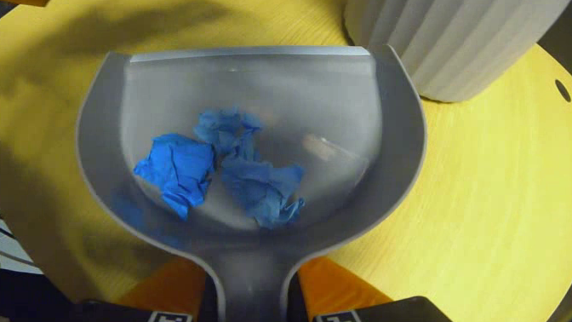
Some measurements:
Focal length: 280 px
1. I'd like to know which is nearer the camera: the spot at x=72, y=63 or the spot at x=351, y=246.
The spot at x=351, y=246
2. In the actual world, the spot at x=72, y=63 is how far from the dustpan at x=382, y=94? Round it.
28 centimetres
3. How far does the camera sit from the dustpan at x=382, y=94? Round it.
17 centimetres
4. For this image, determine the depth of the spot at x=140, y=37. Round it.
21 centimetres
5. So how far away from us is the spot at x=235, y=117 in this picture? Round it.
16 centimetres
